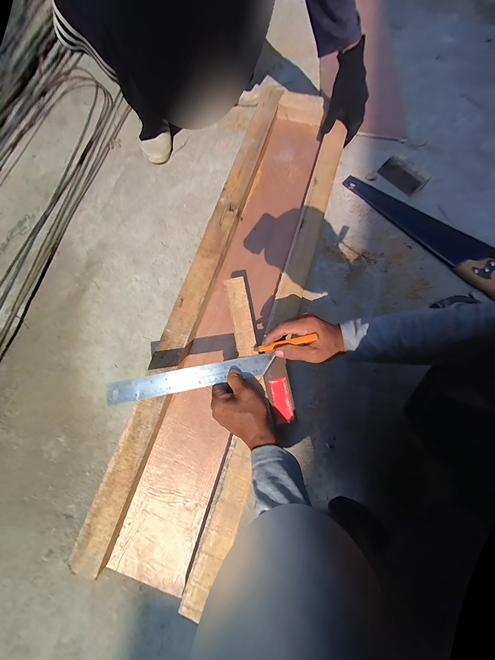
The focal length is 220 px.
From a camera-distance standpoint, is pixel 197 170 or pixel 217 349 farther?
pixel 197 170

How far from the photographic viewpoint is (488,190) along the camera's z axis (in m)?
0.62

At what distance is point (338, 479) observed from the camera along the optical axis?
443 millimetres

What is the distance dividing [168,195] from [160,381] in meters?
0.55

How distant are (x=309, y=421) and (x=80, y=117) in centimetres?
122.3

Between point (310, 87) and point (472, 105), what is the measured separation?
0.52 meters

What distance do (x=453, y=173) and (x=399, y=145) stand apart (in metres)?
0.17

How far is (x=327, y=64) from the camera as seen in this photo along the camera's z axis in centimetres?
72.7

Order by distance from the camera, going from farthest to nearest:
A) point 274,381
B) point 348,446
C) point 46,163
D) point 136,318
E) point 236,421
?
point 46,163 > point 136,318 > point 348,446 > point 274,381 > point 236,421

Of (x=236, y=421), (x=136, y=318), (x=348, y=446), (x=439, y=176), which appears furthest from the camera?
(x=439, y=176)

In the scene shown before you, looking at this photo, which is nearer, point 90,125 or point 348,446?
point 348,446

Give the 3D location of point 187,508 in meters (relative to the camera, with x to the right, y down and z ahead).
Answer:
(-0.116, 0.348, 0.426)

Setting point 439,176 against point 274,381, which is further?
point 439,176

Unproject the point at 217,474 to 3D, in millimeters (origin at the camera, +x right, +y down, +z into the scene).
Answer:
(-59, 289, 438)

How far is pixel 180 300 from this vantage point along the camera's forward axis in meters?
0.49

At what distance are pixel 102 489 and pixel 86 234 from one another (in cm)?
63.4

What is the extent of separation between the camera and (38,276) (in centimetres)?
59.5

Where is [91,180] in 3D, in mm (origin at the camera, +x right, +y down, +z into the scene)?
(-482, -461, 673)

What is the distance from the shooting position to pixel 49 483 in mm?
470

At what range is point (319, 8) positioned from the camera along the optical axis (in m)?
0.47

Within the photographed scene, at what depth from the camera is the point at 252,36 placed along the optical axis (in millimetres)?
618

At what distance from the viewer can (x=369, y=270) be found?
0.55 m

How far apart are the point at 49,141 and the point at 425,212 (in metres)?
1.20
